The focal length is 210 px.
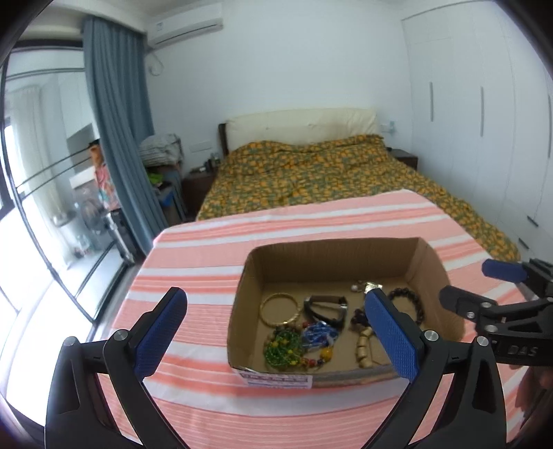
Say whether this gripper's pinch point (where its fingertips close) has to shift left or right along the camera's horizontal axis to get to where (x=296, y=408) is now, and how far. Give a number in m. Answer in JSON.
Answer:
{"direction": "right", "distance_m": 0.028}

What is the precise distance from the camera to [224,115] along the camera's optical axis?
205.1cm

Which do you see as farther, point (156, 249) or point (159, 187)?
point (159, 187)

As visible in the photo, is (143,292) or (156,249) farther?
(156,249)

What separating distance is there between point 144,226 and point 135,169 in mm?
488

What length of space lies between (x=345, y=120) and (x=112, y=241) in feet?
8.614

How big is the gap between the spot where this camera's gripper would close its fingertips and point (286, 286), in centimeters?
25.7

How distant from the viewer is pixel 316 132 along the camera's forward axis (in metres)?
2.023

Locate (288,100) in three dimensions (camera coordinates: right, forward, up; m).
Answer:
(0.146, 1.993, 1.379)

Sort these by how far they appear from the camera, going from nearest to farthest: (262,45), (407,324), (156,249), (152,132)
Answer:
(407,324) → (156,249) → (262,45) → (152,132)

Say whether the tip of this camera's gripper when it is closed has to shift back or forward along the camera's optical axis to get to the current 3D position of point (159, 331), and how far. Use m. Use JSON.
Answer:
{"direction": "back", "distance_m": 0.055}

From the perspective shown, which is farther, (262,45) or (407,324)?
(262,45)

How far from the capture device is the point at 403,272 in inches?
13.60

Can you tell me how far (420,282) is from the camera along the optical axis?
0.303 meters

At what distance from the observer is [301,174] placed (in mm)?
1708

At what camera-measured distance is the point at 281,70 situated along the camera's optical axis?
1811 mm

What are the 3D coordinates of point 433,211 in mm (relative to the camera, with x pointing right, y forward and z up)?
(490, 521, 52)

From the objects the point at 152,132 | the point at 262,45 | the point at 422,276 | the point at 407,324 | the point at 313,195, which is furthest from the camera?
the point at 152,132

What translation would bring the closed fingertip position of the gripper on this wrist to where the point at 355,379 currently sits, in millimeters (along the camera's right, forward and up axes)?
(94, 58, -140)

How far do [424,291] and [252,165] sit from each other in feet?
5.916

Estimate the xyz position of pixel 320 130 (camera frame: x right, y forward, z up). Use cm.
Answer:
(48.0, 201.9, 102.7)

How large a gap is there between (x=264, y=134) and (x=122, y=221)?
5.152 ft

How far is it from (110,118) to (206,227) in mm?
1398

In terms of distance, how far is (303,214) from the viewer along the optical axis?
0.598 meters

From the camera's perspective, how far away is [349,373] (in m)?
0.169

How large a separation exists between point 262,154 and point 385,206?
1.530 metres

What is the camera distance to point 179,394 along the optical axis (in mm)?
214
